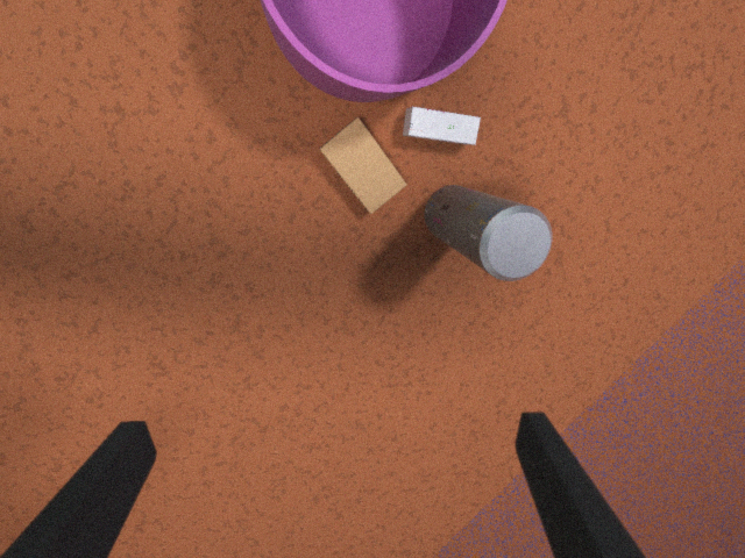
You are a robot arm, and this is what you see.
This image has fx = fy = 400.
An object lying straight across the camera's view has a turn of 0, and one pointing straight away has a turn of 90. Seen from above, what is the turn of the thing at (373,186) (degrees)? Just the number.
52
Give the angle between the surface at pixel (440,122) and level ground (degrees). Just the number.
0
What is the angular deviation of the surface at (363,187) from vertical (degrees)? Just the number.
90
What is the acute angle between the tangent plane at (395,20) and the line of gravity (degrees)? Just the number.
90
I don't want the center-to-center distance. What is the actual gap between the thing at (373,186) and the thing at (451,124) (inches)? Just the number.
1
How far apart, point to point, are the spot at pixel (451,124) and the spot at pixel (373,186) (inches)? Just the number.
3
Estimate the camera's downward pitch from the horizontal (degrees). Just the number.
68
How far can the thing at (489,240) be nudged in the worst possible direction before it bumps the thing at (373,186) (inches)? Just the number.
1
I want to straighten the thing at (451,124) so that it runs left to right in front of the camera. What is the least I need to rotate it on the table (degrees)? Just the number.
7
